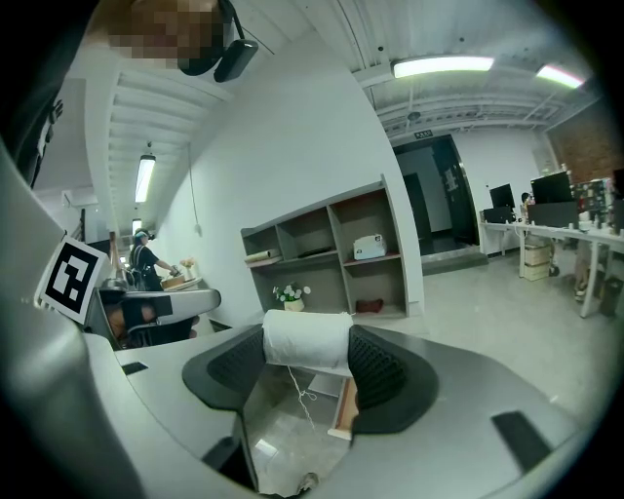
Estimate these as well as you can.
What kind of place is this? An office or workshop room
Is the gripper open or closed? The gripper is partly open, with its jaws closed around an object.
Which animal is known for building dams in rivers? The beaver
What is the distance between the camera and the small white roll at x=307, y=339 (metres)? about 0.085 m
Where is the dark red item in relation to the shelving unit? In its lower right compartment
